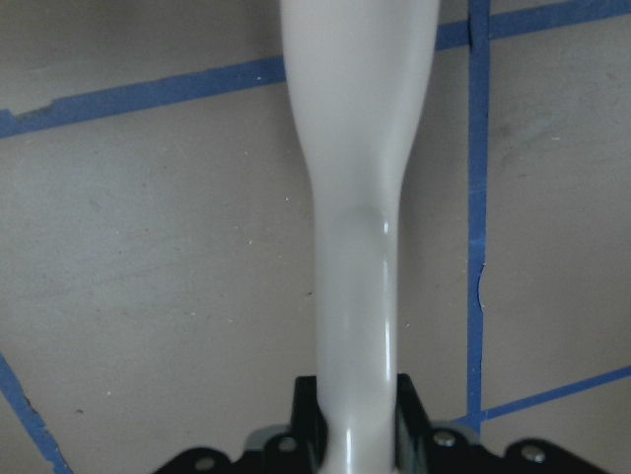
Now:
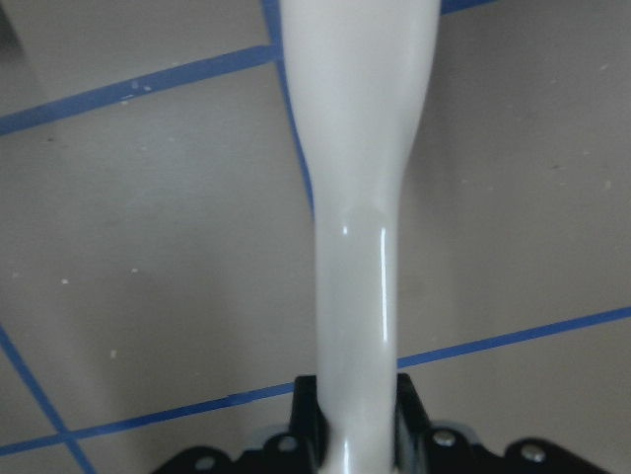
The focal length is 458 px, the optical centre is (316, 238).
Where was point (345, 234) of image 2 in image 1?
moved
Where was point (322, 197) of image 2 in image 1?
moved
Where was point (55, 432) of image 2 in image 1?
out of view
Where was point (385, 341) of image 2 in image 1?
moved
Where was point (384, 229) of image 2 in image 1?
moved
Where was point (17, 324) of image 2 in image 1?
out of view
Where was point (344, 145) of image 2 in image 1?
moved
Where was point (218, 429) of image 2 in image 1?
out of view
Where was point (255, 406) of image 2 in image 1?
out of view
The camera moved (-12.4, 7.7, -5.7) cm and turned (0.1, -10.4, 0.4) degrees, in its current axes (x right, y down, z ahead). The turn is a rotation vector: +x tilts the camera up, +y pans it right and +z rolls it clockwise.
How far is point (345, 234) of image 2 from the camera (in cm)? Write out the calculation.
In image 1: it moved, so can't triangulate
Estimated depth ≈ 12.4 cm
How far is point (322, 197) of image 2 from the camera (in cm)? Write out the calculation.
In image 1: it moved, so can't triangulate
Estimated depth ≈ 12.6 cm
